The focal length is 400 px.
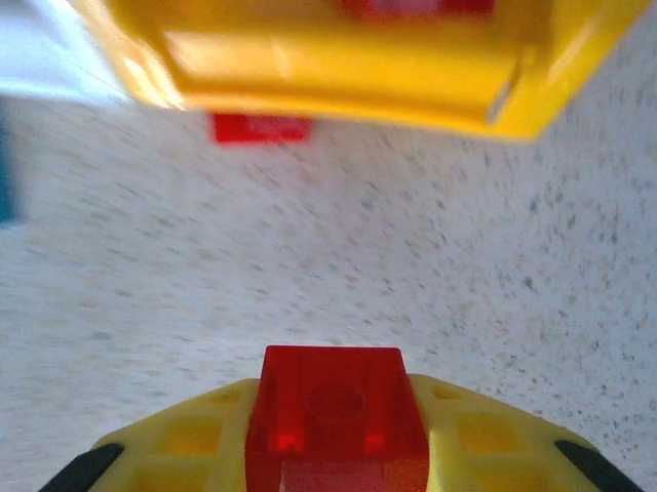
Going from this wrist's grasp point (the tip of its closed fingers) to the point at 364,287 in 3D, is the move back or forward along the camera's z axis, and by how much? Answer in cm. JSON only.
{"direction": "forward", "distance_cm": 7.4}

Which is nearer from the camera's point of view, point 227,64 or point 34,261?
point 227,64

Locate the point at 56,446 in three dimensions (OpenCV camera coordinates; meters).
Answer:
(-0.145, 0.104, 0.211)

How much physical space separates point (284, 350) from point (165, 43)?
0.266 ft

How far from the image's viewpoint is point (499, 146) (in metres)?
0.145

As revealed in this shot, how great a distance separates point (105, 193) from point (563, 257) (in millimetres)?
185

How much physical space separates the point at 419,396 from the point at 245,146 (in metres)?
0.112

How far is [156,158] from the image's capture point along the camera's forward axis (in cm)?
15.7

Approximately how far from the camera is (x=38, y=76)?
119 millimetres

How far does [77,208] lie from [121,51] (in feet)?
0.293

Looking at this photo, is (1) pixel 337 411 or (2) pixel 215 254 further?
(2) pixel 215 254

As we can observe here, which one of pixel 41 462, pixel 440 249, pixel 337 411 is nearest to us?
pixel 337 411

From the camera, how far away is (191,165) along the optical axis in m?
0.157

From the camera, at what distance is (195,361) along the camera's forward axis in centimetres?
18.6

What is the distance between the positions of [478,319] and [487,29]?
4.40 inches

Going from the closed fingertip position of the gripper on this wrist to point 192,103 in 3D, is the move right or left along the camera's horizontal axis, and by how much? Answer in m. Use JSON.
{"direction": "left", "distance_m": 0.040}

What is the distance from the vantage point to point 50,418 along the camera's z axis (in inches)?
8.07

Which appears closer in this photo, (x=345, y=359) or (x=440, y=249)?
(x=345, y=359)

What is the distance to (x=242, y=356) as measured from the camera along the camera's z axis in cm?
18.3

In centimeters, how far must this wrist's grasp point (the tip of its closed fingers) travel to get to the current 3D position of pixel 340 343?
8.4

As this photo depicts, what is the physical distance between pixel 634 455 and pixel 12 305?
295mm

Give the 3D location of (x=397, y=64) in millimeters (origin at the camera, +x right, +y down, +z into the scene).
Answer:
(17, -47, 100)

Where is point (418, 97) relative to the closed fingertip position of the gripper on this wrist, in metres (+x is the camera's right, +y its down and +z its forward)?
(0.023, -0.076, 0.016)

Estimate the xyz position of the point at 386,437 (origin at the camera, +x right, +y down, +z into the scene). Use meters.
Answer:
(0.010, 0.033, 0.070)

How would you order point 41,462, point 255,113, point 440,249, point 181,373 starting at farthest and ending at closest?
point 41,462, point 181,373, point 440,249, point 255,113

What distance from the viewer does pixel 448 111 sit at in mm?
110

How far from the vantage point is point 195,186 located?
0.523 feet
